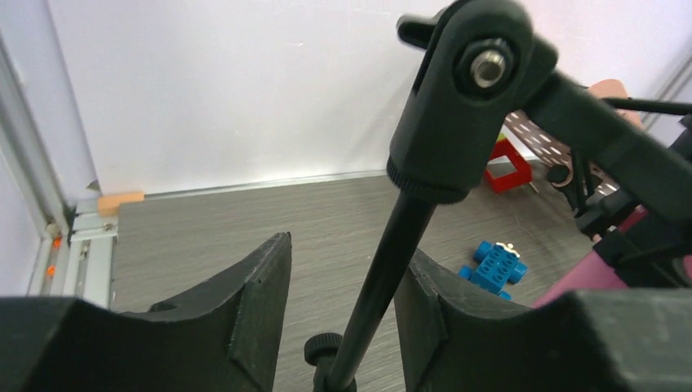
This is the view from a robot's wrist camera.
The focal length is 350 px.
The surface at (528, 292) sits 43.9 cm from the camera.
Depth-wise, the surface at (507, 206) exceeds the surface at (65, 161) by 18.0 cm.
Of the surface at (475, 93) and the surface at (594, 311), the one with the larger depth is the surface at (475, 93).
